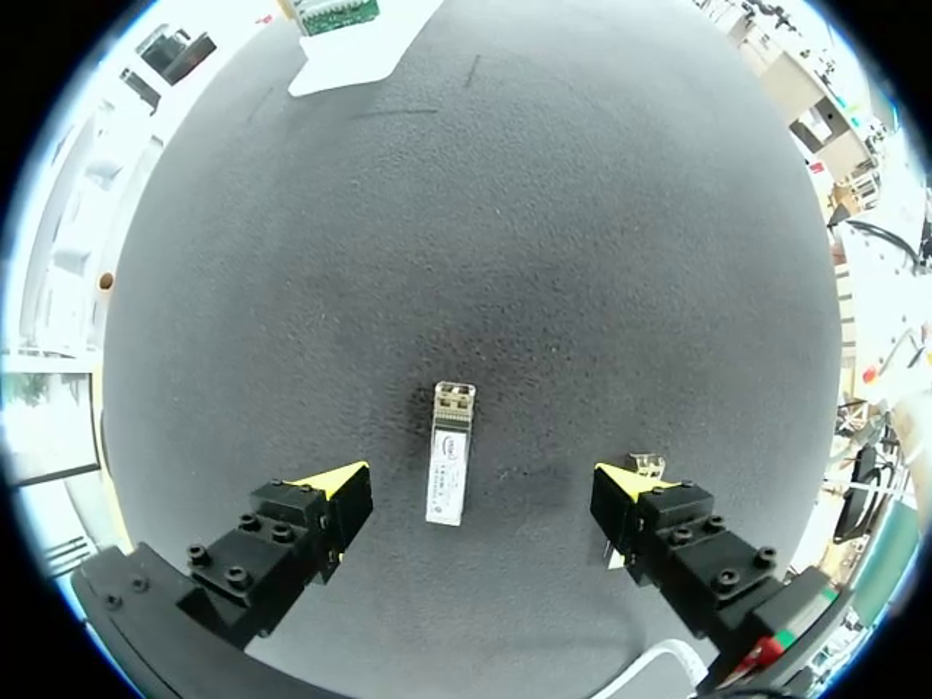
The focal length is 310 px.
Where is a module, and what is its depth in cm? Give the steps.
Position in the image: (449, 472)
Opposite edges: (430, 452), (469, 455)
Size in the image = sqrt((469 - 430)^2 + (455 - 452)^2) = 39 px
True size: about 1.4 cm
Distance = focal length * true size / size in the image = 310 * 1.4 / 39 = 11.1 cm
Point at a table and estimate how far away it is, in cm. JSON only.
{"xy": [583, 219], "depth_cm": 11.9}
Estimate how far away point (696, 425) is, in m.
0.113
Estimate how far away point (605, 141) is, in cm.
12.1
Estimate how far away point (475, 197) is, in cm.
11.9
